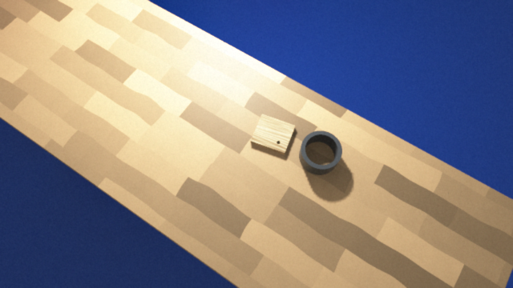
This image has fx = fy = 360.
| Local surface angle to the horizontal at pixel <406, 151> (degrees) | 0 |
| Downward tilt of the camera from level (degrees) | 69 |
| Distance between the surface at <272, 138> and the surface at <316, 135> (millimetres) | 108 |
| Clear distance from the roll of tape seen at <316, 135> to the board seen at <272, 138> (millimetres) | 31 |
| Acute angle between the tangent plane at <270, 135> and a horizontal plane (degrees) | 0 |
